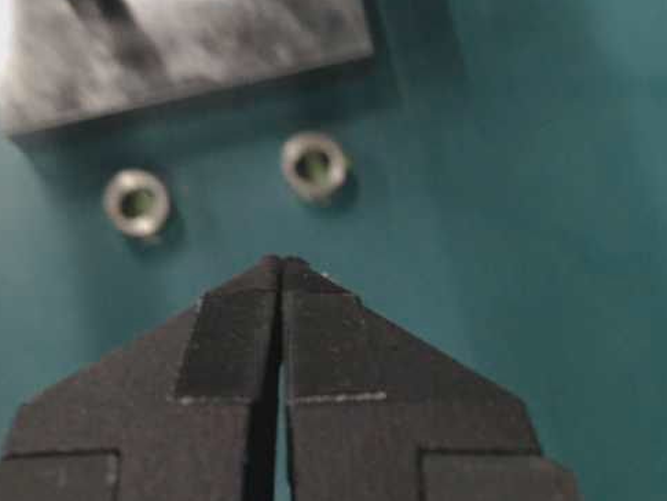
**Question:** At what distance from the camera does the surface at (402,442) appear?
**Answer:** It's about 82 mm away.

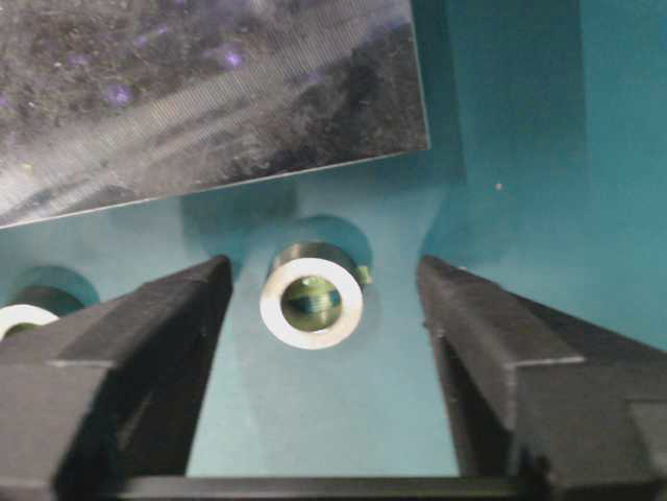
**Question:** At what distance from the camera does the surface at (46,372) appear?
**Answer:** It's about 88 mm away.

